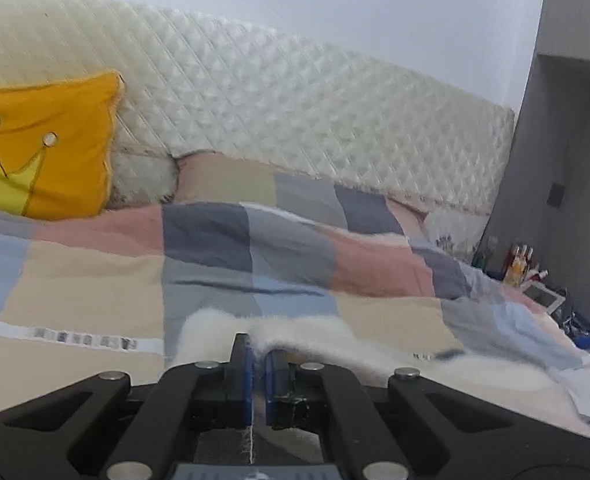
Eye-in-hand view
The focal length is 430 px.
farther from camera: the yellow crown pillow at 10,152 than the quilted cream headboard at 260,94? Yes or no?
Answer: No
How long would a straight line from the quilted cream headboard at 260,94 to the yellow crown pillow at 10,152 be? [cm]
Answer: About 68.4 centimeters
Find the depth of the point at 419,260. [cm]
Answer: About 105.0 centimeters
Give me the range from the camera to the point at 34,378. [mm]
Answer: About 420 millimeters
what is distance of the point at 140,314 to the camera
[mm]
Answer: About 639 millimeters
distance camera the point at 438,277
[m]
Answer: About 1.054 meters
